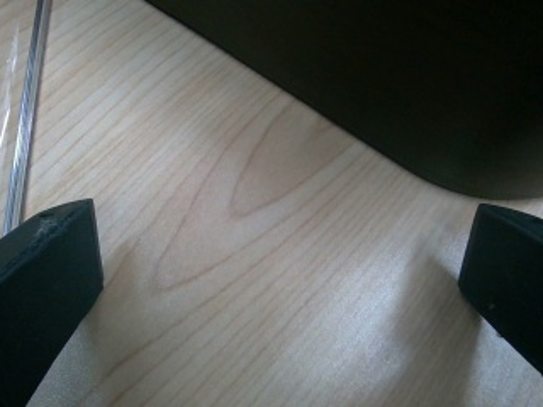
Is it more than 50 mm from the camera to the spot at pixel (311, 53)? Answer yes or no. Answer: Yes
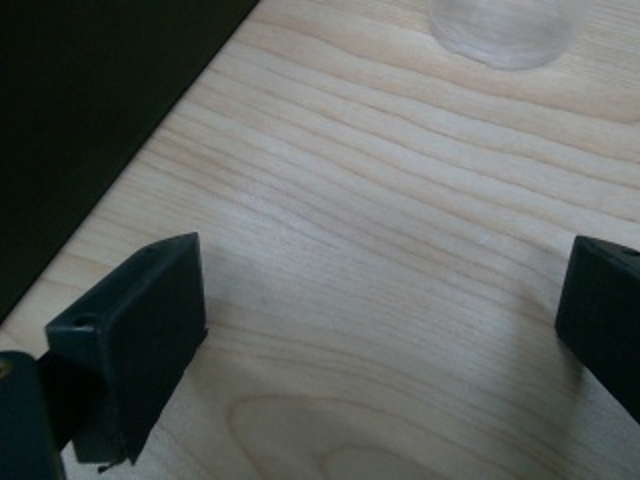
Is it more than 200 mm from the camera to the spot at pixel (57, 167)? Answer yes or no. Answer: No
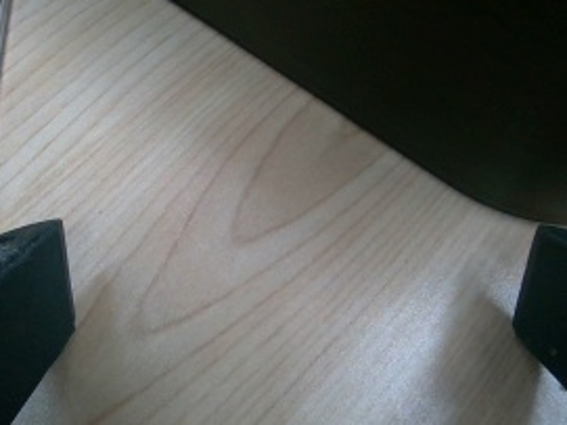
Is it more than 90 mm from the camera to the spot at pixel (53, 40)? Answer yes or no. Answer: Yes
